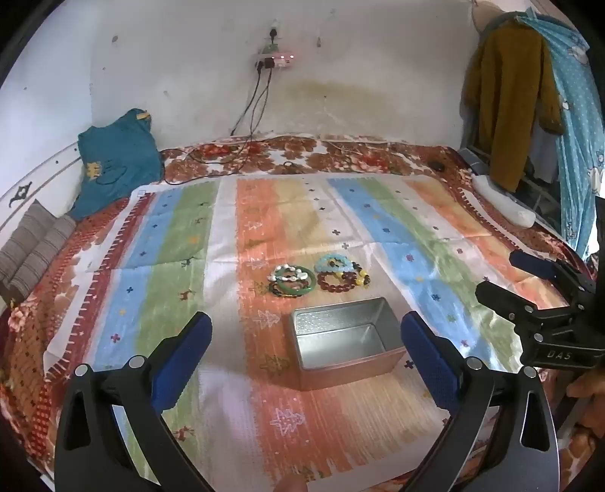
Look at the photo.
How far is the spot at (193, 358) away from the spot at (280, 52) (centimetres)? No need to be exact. Estimated: 109 centimetres.
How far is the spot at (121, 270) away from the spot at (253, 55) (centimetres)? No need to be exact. Estimated: 96 centimetres.
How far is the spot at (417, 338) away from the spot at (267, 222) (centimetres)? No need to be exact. Estimated: 51 centimetres.
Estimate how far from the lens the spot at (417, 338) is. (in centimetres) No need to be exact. About 9 centimetres from the camera.
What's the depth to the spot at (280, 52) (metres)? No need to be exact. It's roughly 0.72 metres from the lens.
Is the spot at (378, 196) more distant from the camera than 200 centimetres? no
